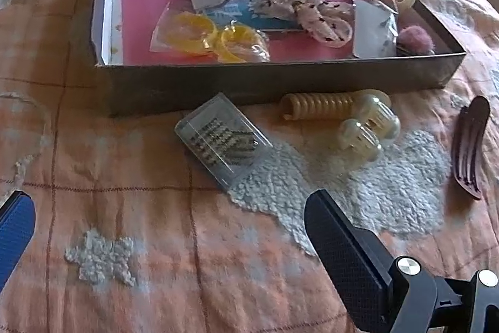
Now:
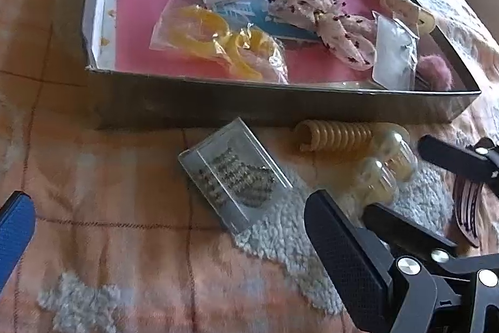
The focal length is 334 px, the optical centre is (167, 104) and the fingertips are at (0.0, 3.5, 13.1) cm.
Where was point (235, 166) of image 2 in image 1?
[220, 131]
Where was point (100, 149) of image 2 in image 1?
[113, 132]
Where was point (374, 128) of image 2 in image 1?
[355, 96]
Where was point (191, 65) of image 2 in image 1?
[185, 60]
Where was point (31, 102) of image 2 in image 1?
[56, 103]
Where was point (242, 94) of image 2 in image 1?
[228, 77]
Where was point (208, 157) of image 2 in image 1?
[197, 126]
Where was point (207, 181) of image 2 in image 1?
[199, 146]
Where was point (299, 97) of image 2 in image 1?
[280, 75]
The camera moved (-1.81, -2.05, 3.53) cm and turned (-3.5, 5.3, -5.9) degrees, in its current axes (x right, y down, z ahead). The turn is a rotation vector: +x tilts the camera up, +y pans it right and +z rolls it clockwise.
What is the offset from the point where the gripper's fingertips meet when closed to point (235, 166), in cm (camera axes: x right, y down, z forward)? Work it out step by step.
Match in image 1: (220, 131)
Lens distortion: small
With the camera's turn undone = (220, 131) rotated by (3.5, -5.3, 5.9) degrees = (187, 114)
Parallax in y = 114 - 166 = -52 px
Pixels from centre = 114 - 104 = 10 px
Depth = (focal length * move down - pixels from centre * move ahead) / parallax = (334 * (-2.05) - 10 * 3.53) / (-52) = (-684.7 - 35.3) / (-52) = -720 / (-52) = 13.8 cm
Right of the camera = (x - centre x) * depth / focal length = (235 - 167) * 13.8 / 334 = 2.8 cm
Down from the camera = (y - centre y) * depth / focal length = (166 - 104) * 13.8 / 334 = 2.6 cm
Offset = (right, down, depth) - fingertips = (2.8, 2.6, 13.8) - (0.0, 3.5, 13.1) = (2.8, -0.9, 0.7) cm
Is that point where the fingertips would close? maybe
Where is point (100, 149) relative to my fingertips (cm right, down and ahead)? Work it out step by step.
Match in image 1: (113, 132)
Lens distortion: small
With the camera's turn undone = (113, 132) rotated by (3.5, -5.3, 5.9) degrees = (79, 105)
Parallax in y = 105 - 149 = -44 px
Pixels from centre = 105 - 104 = 1 px
Depth = (focal length * move down - pixels from centre * move ahead) / parallax = (334 * (-2.05) - 1 * 3.53) / (-44) = (-684.7 - 3.53) / (-44) = -688.23 / (-44) = 15.6 cm
Right of the camera = (x - centre x) * depth / focal length = (100 - 167) * 15.6 / 334 = -3.1 cm
Down from the camera = (y - centre y) * depth / focal length = (149 - 104) * 15.6 / 334 = 2.1 cm
Offset = (right, down, depth) - fingertips = (-3.1, 2.1, 15.6) - (0.0, 3.5, 13.1) = (-3.1, -1.4, 2.5) cm
Is that point where the fingertips would close? no
